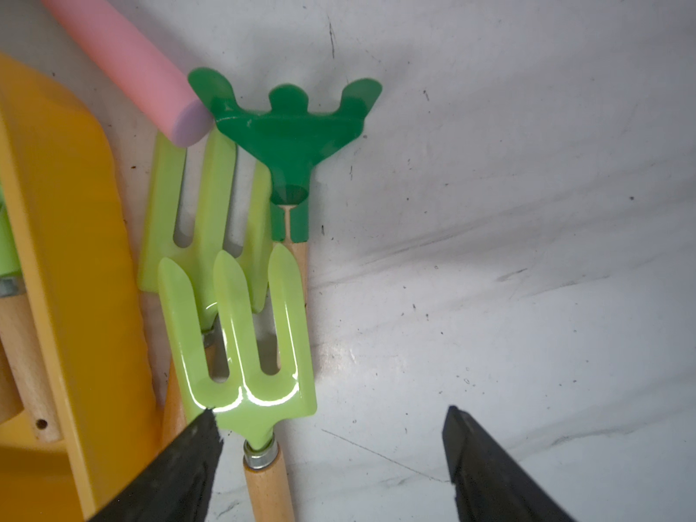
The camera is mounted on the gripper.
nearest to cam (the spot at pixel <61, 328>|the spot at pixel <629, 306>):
spot at pixel <61, 328>
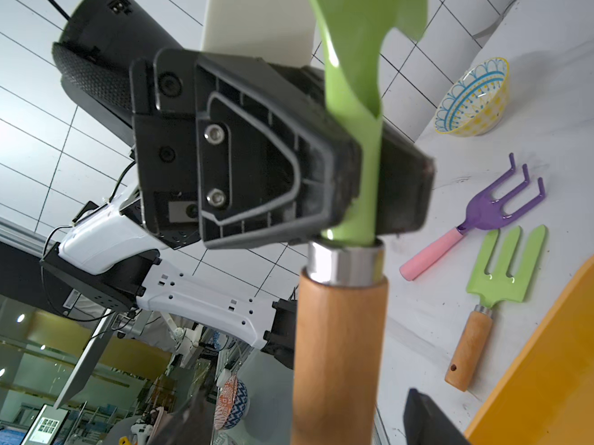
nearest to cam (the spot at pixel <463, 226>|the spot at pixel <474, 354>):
spot at pixel <474, 354>
